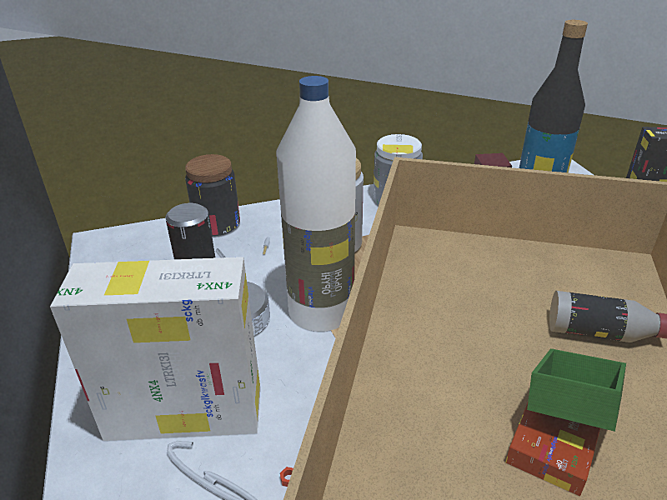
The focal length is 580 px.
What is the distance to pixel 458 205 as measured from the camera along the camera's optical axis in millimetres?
888

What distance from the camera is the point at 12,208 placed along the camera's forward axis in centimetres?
70.4

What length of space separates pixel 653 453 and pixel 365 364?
312 millimetres

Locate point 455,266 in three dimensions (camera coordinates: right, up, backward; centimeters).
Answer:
(17.9, -2.4, -84.4)

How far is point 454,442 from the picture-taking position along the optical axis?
60.0 cm

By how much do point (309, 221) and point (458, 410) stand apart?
0.264 meters

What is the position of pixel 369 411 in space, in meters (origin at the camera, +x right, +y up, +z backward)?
(0.040, -0.177, -0.634)

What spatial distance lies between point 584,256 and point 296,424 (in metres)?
0.508

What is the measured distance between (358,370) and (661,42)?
2869 millimetres

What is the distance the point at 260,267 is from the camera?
33.58 inches

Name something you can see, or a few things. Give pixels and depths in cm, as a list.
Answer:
- bottle (604, 317): 68.9 cm

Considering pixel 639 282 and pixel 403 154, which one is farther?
pixel 403 154

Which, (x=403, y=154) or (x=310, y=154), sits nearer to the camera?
(x=310, y=154)

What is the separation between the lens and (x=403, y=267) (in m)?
0.842

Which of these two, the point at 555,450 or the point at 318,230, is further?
the point at 318,230

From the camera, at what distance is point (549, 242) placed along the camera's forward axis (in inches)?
34.98

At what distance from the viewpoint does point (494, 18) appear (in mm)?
3062

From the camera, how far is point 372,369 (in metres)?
0.683
